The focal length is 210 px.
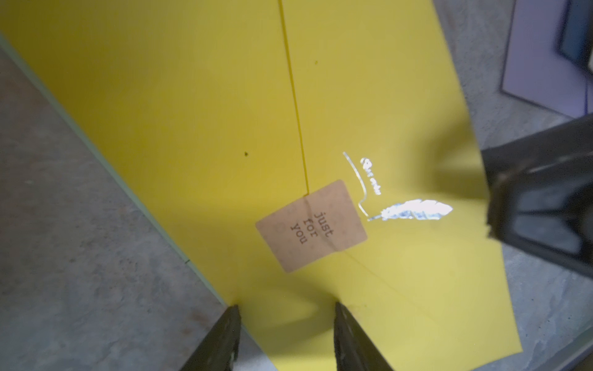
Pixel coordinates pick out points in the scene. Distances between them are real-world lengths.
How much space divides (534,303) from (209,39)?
10.08 inches

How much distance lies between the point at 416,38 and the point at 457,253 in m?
0.097

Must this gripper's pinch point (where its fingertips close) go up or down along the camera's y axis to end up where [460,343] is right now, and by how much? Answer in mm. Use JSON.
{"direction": "down", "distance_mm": 33}

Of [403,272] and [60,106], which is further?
[403,272]

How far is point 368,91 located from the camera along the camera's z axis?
0.260 ft

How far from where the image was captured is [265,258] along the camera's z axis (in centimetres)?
9.3

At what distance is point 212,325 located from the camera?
3.59 inches

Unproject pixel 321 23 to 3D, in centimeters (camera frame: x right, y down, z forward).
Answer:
(1.1, -5.6, 7.3)

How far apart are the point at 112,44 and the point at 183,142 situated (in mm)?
35

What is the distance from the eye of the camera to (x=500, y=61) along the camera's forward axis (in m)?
0.120

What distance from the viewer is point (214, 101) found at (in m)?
0.075

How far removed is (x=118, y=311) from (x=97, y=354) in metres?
0.017

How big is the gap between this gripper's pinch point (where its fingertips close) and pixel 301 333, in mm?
17

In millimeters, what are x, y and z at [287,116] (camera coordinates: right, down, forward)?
(-1, -27, 78)

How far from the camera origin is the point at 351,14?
0.075 metres

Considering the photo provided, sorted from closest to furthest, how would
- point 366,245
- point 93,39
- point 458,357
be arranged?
point 93,39, point 366,245, point 458,357

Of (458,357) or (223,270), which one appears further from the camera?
(458,357)

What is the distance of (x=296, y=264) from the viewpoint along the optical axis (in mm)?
95

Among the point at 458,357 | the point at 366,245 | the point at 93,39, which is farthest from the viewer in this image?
the point at 458,357

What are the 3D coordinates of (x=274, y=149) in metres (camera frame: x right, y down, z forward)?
(-0.006, -0.016, 0.080)

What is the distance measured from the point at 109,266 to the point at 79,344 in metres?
0.030

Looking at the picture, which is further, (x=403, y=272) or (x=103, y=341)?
(x=403, y=272)

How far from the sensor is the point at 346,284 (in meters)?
0.101

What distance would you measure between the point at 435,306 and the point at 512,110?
0.399 feet

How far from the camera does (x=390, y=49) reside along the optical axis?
7.9 centimetres

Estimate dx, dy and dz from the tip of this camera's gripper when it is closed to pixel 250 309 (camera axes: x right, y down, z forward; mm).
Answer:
(-18, 0, 0)

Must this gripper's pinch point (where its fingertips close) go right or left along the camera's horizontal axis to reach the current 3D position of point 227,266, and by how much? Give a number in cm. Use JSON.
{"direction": "left", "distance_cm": 2.7}
